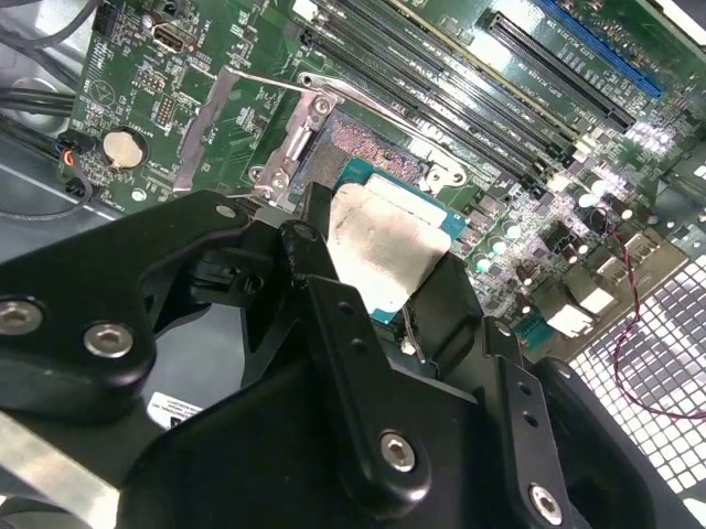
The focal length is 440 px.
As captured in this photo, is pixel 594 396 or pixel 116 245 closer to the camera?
pixel 116 245

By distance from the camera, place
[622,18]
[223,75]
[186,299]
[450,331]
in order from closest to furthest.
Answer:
[186,299] < [450,331] < [223,75] < [622,18]

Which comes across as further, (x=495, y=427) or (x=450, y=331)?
(x=450, y=331)

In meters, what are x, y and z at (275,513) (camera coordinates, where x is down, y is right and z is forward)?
(0.033, -0.010, 0.056)

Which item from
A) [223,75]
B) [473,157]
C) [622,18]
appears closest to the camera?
[223,75]

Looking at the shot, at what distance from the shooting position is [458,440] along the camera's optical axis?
0.267 ft

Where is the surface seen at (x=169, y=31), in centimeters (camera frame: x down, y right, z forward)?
(-10.2, -8.1, 19.2)

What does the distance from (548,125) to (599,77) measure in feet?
0.100

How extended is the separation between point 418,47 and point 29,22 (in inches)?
7.54

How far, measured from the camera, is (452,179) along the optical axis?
24.0 centimetres

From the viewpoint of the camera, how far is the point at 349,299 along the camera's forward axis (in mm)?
93

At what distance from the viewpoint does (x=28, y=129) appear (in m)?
0.243

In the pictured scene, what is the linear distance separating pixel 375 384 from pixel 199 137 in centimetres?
13.7

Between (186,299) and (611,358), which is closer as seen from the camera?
(186,299)

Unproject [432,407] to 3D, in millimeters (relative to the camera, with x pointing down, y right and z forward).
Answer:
(29, 16, 86)

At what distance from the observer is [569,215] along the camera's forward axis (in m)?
0.251

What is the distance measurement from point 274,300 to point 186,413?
0.350ft

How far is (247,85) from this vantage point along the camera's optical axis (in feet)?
0.705

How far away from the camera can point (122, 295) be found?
71mm

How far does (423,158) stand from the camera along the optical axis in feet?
0.761

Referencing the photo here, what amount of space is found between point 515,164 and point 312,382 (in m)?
0.195

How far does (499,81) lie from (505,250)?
0.325 feet

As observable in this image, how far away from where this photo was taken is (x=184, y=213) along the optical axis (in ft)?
0.326
